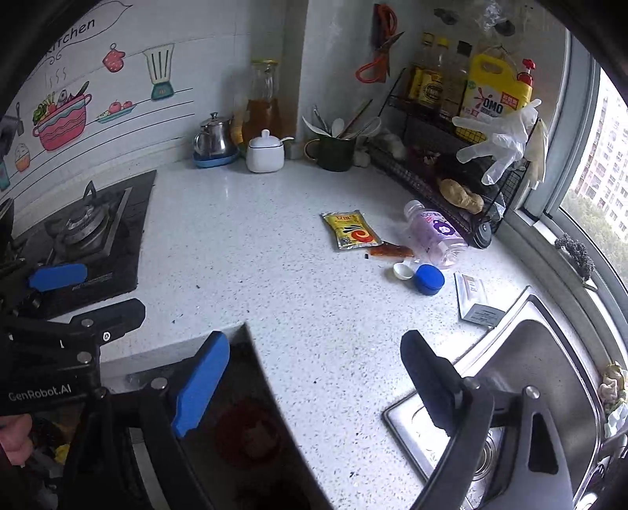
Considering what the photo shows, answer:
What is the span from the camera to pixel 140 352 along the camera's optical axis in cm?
19.6

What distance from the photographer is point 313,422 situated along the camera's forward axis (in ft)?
0.574

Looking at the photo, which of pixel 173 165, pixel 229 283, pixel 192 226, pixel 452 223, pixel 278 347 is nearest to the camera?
pixel 278 347

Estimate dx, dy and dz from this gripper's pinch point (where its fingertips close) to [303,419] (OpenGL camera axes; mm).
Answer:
(-11, -96, -47)

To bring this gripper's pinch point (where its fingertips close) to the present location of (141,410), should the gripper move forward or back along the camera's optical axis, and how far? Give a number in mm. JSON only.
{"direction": "back", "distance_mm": 79}

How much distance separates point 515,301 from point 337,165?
1.536ft

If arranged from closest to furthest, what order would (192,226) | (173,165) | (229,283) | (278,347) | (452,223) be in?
(278,347), (229,283), (192,226), (452,223), (173,165)

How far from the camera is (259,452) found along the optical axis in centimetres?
61.2

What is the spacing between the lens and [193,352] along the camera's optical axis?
233mm

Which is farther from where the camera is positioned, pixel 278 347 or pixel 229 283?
pixel 229 283

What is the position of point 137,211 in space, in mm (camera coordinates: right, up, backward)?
(-334, 106, -347)

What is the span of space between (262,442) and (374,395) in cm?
69.3

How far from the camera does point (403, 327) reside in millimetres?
251

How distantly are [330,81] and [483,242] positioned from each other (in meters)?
0.478

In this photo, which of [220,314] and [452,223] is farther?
[452,223]

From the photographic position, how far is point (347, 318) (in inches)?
10.05

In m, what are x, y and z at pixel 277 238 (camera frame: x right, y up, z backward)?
(-0.054, 0.041, -0.335)

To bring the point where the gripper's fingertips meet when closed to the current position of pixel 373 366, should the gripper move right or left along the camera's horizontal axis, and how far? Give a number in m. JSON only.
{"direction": "right", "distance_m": 0.057}

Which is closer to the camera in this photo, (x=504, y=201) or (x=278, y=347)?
(x=278, y=347)

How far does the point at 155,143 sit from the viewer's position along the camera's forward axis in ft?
1.502

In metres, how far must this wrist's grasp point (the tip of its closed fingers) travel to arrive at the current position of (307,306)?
0.133

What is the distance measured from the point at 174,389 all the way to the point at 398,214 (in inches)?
17.17

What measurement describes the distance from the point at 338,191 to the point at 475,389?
1.439ft

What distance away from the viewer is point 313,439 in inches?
6.45

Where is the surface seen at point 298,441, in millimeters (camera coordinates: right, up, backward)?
(-14, -147, -161)

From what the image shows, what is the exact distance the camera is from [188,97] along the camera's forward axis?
41.8cm

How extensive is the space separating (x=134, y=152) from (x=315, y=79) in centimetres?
49.2
